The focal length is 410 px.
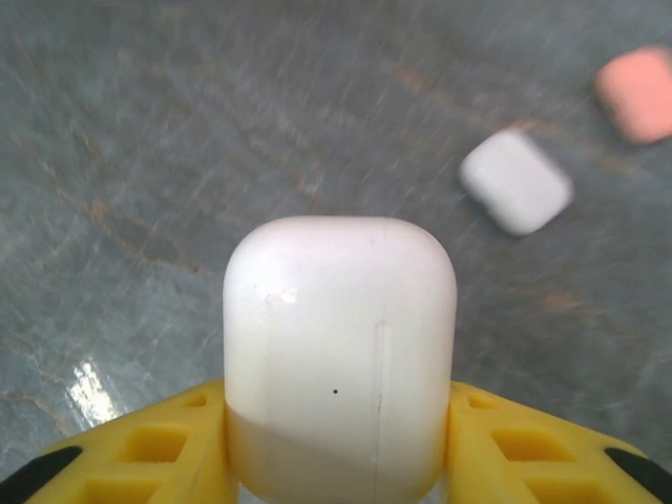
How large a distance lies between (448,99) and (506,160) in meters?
0.061

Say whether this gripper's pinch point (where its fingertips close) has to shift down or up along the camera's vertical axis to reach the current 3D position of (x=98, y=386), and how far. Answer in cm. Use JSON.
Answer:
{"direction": "down", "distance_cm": 3.7}

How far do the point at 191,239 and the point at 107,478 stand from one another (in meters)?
0.189

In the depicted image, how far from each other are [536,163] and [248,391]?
0.725ft

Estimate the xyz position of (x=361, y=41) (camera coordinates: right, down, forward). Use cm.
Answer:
(1.4, -13.9, 27.4)

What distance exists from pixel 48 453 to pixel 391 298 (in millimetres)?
58

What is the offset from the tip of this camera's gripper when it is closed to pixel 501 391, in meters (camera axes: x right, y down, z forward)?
(0.087, 0.042, 0.128)

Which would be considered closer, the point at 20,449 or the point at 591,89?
the point at 20,449

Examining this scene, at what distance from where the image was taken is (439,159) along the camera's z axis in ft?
0.837

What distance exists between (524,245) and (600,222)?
52 mm

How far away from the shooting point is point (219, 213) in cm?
23.9

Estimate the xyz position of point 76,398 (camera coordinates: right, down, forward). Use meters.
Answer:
(-0.137, 0.078, 0.210)

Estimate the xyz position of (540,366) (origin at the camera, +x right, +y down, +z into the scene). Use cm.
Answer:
(11.1, 6.6, 22.6)

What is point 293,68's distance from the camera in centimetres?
26.7

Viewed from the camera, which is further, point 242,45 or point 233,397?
point 242,45

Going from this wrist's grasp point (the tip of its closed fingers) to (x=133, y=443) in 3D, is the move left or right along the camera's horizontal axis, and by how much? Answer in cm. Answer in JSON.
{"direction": "left", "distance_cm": 3.4}

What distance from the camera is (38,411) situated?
208mm

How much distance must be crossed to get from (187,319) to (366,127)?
6.15 inches

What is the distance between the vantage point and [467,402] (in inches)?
3.13

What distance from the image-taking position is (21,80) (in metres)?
0.255

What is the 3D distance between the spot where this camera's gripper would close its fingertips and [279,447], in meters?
0.023

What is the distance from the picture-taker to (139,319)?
22.2 centimetres

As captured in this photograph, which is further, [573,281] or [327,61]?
[327,61]

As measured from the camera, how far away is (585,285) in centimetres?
23.9

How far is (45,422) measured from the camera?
0.207m

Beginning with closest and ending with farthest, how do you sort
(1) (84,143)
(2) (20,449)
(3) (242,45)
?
(2) (20,449), (1) (84,143), (3) (242,45)

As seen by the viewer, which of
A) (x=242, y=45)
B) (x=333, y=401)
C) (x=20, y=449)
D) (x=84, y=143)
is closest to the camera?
(x=333, y=401)
